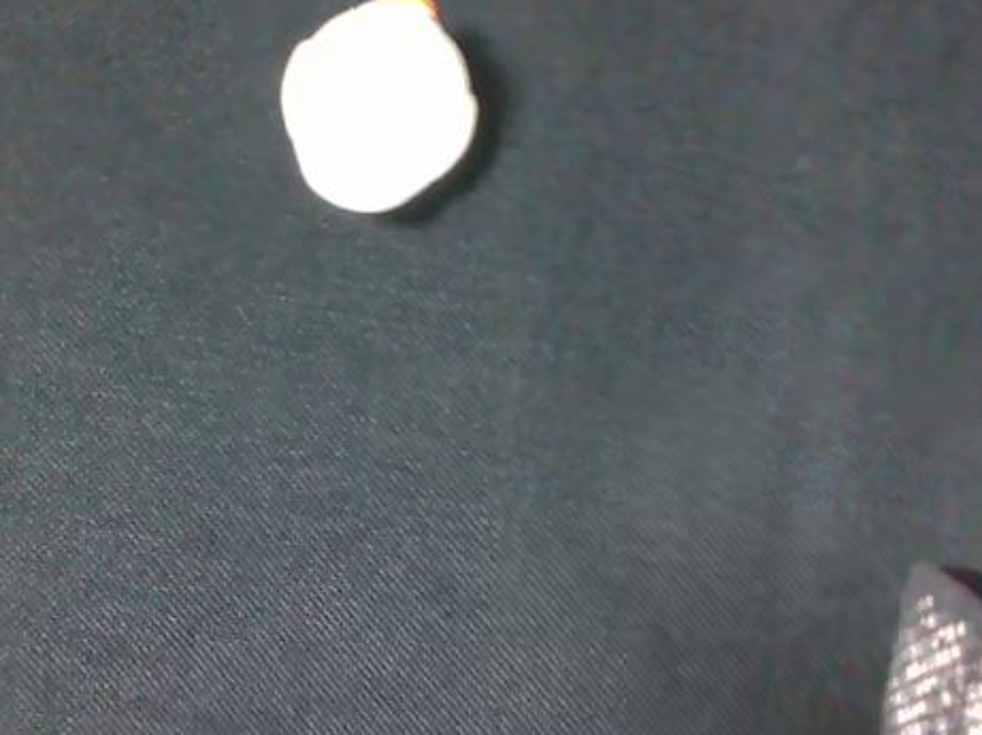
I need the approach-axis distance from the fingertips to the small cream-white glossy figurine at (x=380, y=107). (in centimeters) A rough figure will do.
21
